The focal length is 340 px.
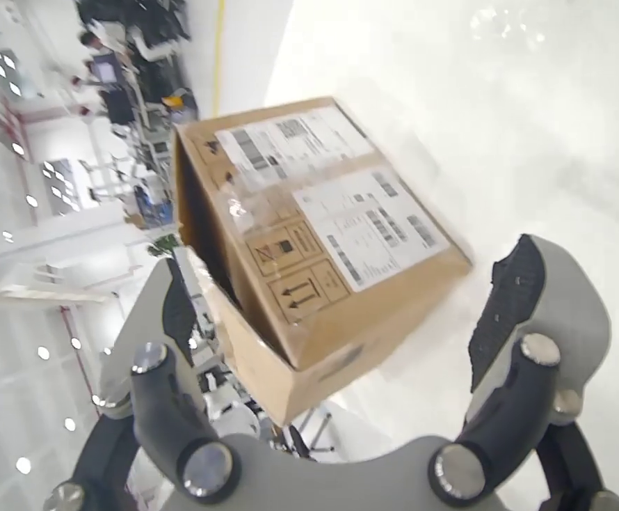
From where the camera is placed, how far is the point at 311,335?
0.716 feet

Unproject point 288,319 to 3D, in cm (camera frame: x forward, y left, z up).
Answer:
(22.1, 1.5, -4.2)

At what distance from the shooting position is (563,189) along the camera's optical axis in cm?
16.9

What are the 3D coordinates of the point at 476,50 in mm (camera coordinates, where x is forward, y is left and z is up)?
(185, -101, 126)

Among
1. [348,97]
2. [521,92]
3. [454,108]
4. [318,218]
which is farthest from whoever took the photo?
[348,97]

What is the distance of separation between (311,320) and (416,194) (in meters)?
0.150

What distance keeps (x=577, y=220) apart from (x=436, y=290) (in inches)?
4.20

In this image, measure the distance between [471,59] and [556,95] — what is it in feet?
0.201

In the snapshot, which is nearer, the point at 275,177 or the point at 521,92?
the point at 521,92

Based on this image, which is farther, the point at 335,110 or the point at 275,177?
the point at 335,110

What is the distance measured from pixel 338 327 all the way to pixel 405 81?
19.7cm

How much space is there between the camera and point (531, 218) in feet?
0.635

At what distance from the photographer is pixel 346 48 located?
299mm

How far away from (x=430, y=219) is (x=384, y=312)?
0.325 ft

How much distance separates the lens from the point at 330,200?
0.272m

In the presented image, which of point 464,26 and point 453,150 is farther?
point 453,150

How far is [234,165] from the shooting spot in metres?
0.285

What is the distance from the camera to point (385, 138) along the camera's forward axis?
0.978 feet

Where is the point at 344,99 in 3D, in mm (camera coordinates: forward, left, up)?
(334, -33, 161)

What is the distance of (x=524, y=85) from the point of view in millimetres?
167

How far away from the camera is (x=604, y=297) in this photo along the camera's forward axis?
168 mm

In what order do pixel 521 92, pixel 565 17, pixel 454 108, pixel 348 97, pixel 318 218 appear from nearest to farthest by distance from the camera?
pixel 565 17 < pixel 521 92 < pixel 454 108 < pixel 318 218 < pixel 348 97

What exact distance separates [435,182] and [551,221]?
0.100 m
